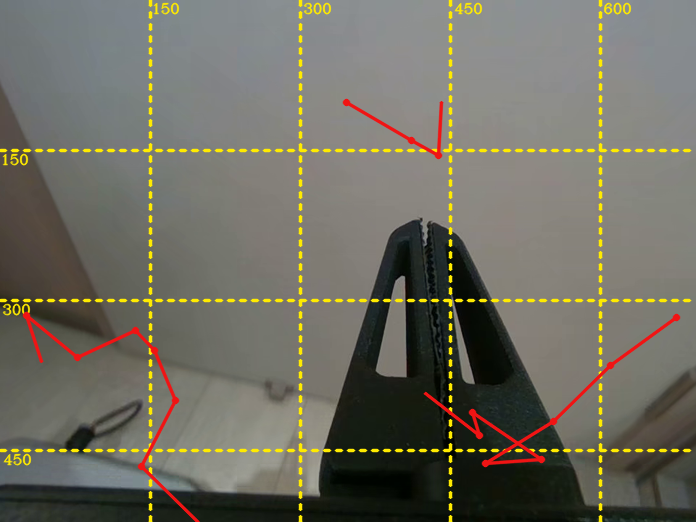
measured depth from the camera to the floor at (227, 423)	873 mm
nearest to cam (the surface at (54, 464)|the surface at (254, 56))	the surface at (254, 56)
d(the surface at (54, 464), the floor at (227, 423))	326 mm
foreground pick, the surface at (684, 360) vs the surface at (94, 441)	the surface at (684, 360)
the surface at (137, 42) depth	480 mm
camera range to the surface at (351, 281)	641 mm
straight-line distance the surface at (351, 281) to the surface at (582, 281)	294 mm
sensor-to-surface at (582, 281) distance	538 mm
